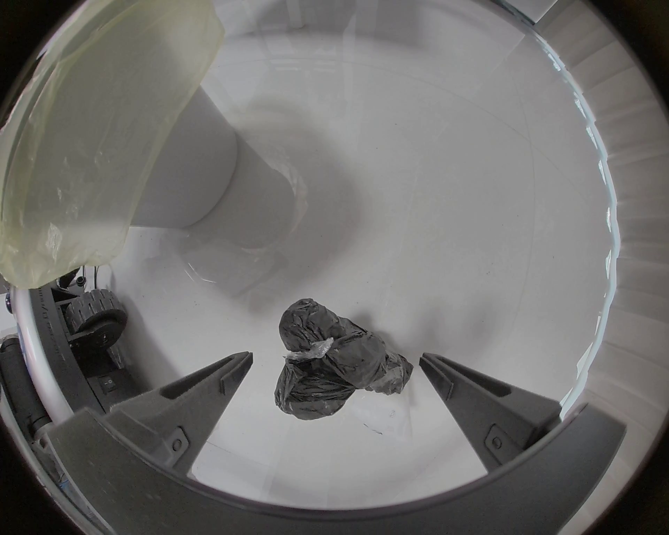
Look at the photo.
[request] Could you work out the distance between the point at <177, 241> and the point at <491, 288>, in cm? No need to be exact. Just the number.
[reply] 48
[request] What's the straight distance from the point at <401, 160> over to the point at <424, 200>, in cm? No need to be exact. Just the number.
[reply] 6
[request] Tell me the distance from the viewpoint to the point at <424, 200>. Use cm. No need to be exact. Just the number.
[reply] 21
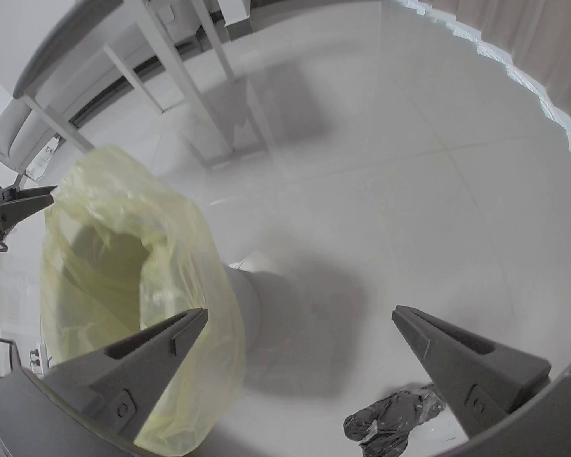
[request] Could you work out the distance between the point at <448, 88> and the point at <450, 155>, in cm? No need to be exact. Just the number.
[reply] 29
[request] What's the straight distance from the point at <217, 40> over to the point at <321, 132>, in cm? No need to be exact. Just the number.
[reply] 48
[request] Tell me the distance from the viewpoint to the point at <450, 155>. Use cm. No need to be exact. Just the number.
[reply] 34
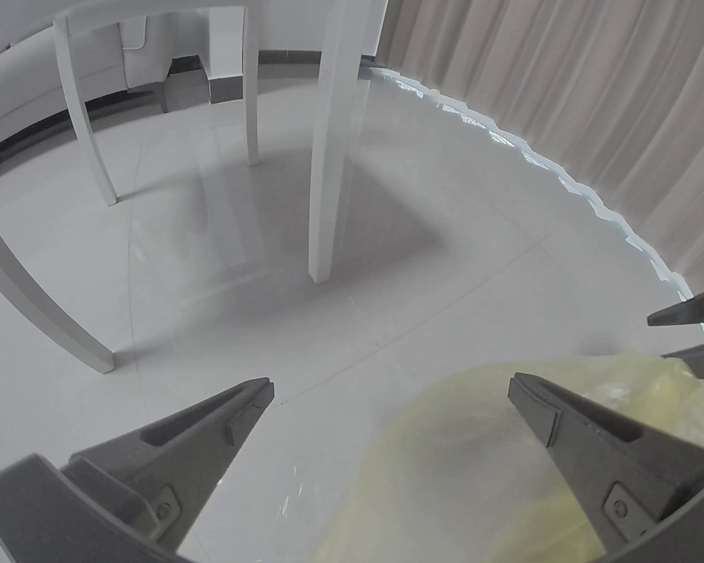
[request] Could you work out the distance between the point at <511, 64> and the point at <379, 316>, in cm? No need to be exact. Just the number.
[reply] 140
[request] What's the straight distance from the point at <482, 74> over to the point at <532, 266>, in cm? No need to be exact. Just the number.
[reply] 116
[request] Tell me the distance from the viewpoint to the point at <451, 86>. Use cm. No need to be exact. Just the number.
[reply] 114
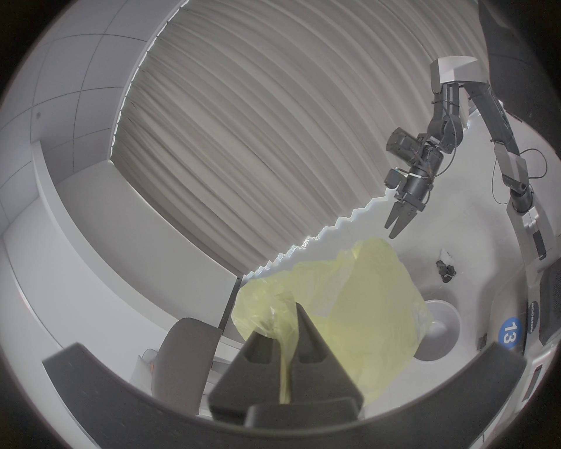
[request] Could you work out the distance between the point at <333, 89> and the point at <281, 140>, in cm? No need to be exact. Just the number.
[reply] 58
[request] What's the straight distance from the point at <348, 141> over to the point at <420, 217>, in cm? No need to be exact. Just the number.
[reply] 79
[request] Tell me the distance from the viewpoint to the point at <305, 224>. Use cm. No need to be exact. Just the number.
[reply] 155
